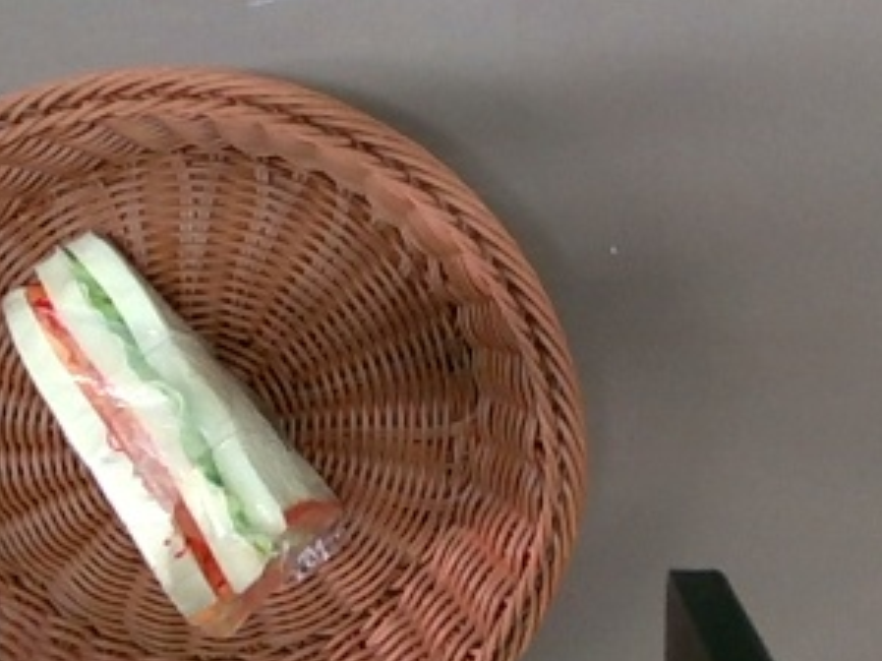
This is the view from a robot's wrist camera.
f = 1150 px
Which half of a non-mirrored copy of this photo contains the sandwich, left or right?
Options: left | right
Answer: left
Would cropping away the right half of this picture keep the sandwich in view?
Options: yes | no
Answer: yes
